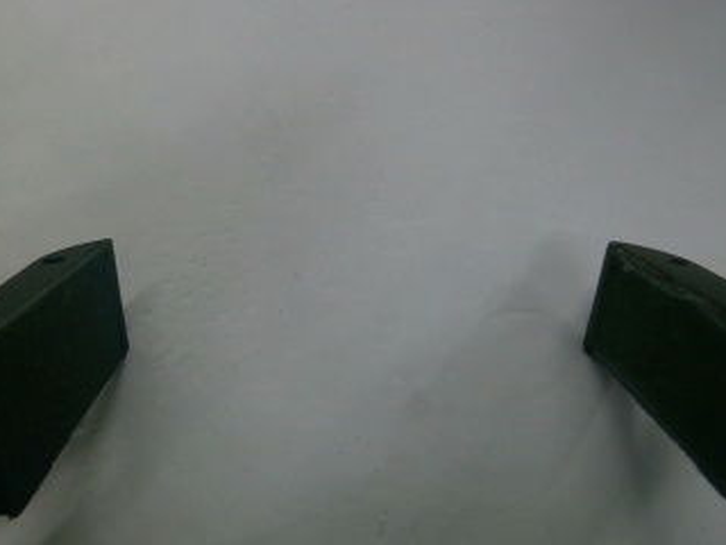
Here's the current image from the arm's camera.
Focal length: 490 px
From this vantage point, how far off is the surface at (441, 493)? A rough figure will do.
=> ~9 centimetres.
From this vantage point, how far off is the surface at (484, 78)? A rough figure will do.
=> ~13 centimetres.
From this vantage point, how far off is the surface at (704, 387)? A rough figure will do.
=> ~7 centimetres.
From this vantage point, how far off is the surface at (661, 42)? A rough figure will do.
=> ~14 centimetres.
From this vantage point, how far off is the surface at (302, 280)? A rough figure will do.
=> ~10 centimetres.
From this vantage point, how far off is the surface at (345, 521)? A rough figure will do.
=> ~8 centimetres.
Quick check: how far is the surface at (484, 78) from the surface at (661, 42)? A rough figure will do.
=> ~5 centimetres.
